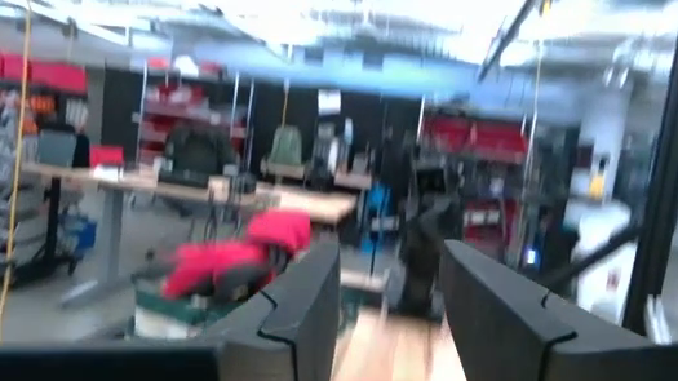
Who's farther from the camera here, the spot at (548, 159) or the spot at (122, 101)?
The spot at (122, 101)
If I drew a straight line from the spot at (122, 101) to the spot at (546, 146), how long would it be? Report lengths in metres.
4.63 m
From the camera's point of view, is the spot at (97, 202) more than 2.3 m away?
Yes
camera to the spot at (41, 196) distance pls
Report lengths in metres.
2.63 m
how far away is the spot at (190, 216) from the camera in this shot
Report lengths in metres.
4.06 m
